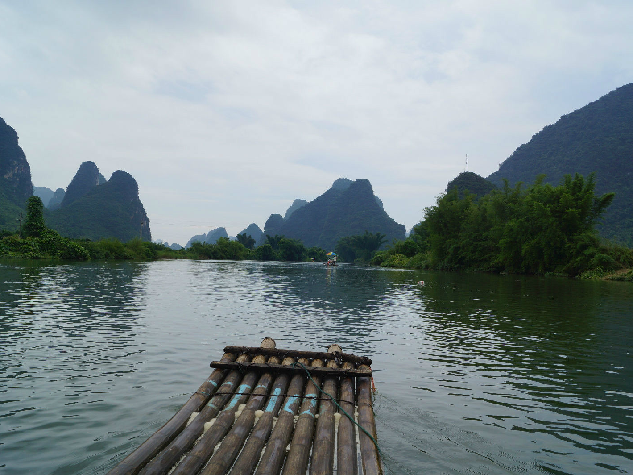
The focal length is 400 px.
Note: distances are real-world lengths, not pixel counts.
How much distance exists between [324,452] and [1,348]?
8.94 meters

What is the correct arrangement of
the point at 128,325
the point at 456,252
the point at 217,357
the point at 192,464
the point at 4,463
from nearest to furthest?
the point at 192,464
the point at 4,463
the point at 217,357
the point at 128,325
the point at 456,252

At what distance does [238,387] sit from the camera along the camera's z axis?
18.8 ft

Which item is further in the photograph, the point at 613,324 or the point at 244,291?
the point at 244,291

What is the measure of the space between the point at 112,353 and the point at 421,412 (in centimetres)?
698

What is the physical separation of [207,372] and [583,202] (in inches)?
1762

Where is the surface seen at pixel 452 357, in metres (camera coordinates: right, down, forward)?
(3.37, 2.97, 9.79)

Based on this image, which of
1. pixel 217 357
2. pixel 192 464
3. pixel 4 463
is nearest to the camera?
pixel 192 464

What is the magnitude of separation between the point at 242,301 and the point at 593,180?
42.7 meters

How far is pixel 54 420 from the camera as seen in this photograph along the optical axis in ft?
18.6

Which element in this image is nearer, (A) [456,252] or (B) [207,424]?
(B) [207,424]

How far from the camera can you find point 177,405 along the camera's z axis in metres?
6.28

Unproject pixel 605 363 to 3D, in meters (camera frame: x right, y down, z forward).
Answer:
(6.66, 2.90, 9.02)

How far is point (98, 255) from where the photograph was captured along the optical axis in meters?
68.7

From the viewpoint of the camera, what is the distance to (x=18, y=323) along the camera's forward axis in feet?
39.6

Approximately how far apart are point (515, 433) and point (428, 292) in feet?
69.3

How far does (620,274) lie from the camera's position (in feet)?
124

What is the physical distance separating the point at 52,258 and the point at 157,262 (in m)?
15.4

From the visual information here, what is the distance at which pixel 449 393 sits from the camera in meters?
7.11

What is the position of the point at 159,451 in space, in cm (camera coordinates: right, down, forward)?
(-157, 215, 406)

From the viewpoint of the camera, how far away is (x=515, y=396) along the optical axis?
699 centimetres

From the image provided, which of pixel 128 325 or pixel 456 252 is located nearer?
pixel 128 325

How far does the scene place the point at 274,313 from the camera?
1619cm
